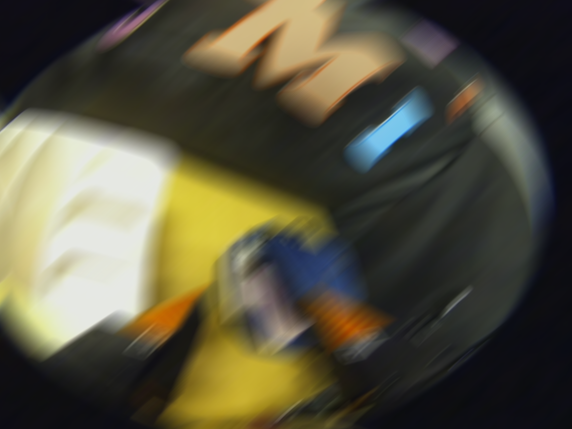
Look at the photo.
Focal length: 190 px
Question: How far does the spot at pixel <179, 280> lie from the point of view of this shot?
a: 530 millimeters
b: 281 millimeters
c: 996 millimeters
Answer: b: 281 millimeters

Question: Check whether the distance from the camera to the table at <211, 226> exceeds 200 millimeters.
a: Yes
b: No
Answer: a: Yes

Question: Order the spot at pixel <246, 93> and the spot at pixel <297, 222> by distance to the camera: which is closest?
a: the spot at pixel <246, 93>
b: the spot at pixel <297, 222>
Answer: a: the spot at pixel <246, 93>

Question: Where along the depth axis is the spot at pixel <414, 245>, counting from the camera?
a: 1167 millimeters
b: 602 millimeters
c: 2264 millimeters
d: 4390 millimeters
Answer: b: 602 millimeters

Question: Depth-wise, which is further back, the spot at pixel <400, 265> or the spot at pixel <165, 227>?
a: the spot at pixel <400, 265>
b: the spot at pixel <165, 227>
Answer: a: the spot at pixel <400, 265>

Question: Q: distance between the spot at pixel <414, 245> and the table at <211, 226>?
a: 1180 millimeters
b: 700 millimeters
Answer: b: 700 millimeters

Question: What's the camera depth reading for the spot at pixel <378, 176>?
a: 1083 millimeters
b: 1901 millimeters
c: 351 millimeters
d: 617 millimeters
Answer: d: 617 millimeters

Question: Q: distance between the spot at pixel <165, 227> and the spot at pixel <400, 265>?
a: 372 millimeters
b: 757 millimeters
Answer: b: 757 millimeters

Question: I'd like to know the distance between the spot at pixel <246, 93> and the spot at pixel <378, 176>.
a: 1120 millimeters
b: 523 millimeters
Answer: b: 523 millimeters

